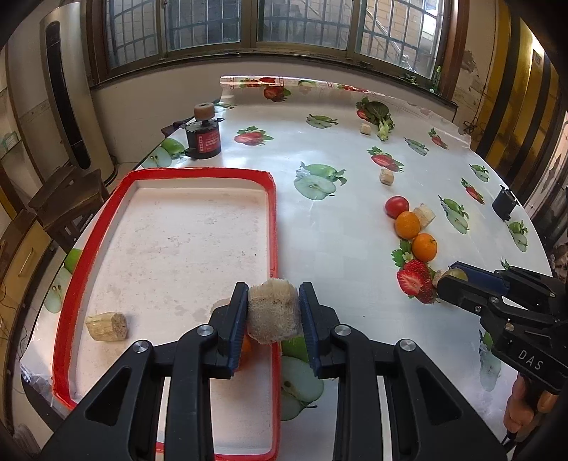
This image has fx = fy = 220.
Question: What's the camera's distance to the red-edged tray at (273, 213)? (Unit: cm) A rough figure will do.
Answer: 23 cm

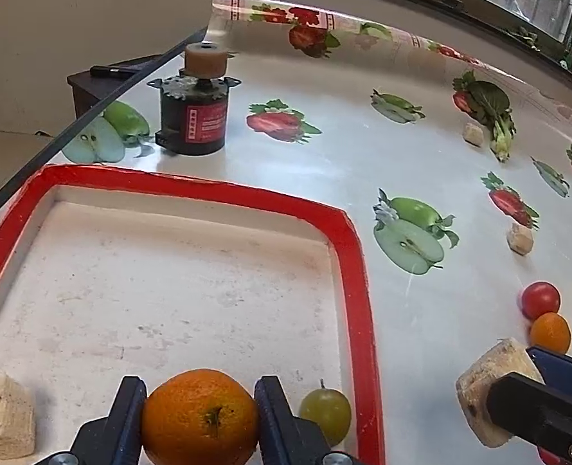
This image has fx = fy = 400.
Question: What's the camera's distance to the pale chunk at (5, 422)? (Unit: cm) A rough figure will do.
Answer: 11 cm

